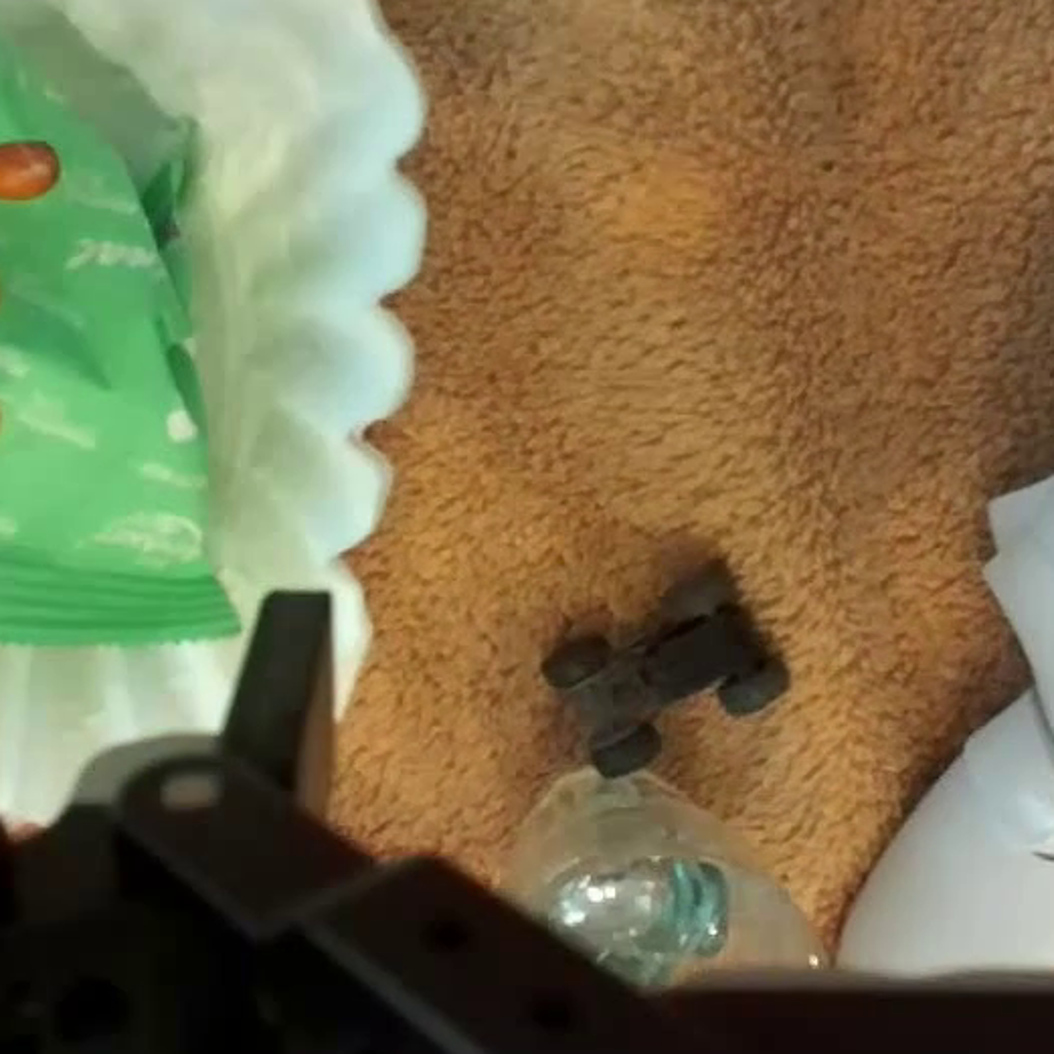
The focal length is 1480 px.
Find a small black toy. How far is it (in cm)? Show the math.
Location: (700, 652)
Edge pixels: (581, 719), (756, 626)
Apparent span = sqrt((756 - 581)**2 + (719 - 626)**2) = 198 px
Physical span ~ 3.6 cm
Depth = focal length * physical span / apparent span = 1480 * 3.6 / 198 = 26.9 cm
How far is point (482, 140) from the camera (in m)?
0.26
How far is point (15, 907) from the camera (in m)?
0.11
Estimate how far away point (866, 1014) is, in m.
0.09
